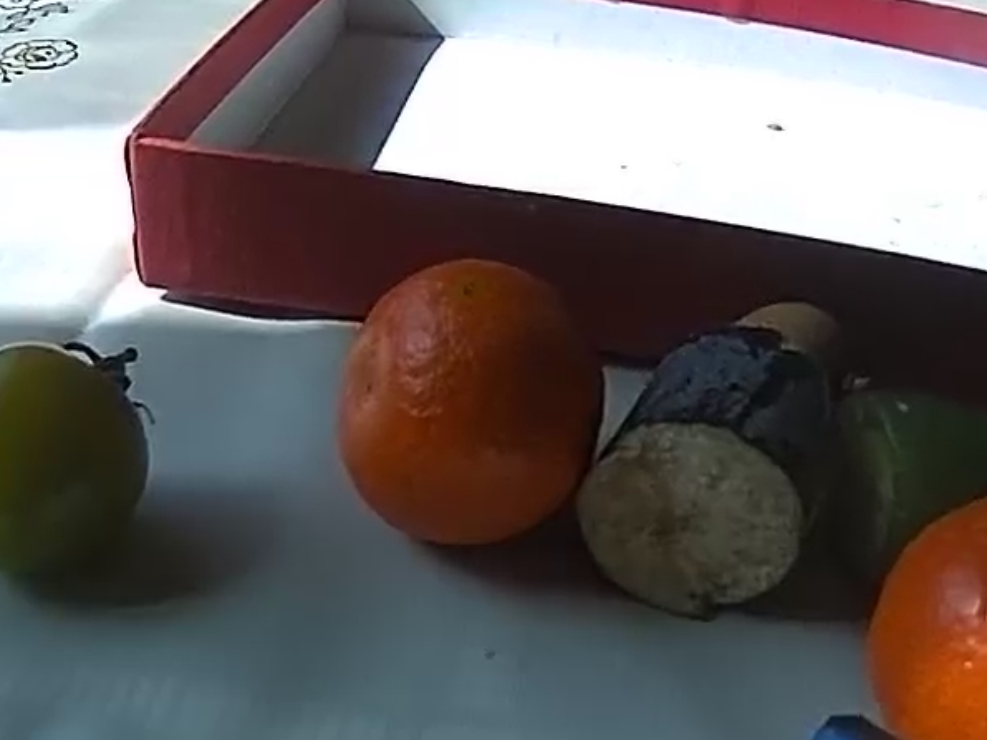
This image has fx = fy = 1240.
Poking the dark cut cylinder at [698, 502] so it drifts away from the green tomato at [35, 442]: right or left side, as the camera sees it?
Left
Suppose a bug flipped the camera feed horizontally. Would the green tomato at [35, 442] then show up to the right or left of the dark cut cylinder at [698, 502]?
Right
